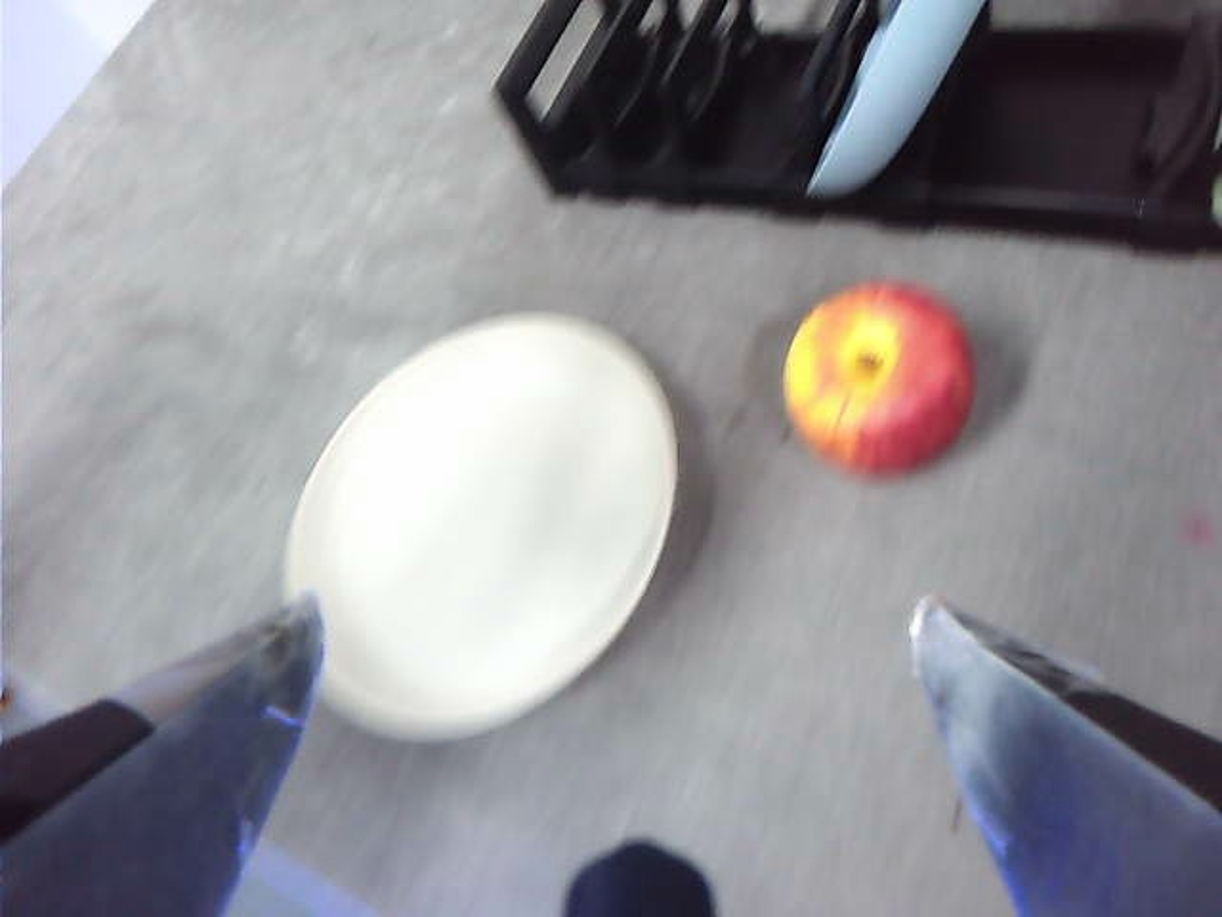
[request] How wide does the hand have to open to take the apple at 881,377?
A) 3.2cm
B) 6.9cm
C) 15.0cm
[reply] B) 6.9cm
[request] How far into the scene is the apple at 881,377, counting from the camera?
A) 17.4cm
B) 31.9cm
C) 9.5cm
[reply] B) 31.9cm
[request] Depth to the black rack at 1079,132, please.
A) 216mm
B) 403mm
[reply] B) 403mm
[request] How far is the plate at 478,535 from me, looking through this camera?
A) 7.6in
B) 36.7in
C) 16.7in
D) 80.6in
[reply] C) 16.7in
